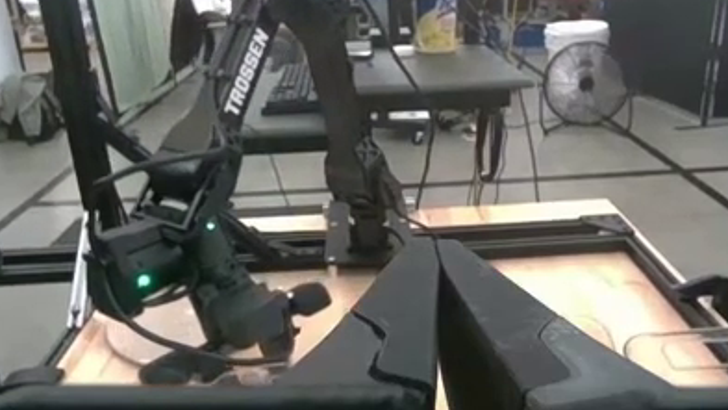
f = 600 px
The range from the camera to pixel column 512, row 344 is seven centimetres.
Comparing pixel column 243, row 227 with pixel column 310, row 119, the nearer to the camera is pixel column 243, row 227.
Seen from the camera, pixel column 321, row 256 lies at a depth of eighty-five centimetres.
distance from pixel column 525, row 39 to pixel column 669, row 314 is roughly four hundred sixty-five centimetres
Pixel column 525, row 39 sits four hundred ninety-seven centimetres from the camera.
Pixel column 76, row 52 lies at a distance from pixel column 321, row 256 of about forty-one centimetres.
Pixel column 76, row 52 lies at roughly seventy-four centimetres from the camera.
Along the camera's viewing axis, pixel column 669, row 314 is sixty-nine centimetres out.
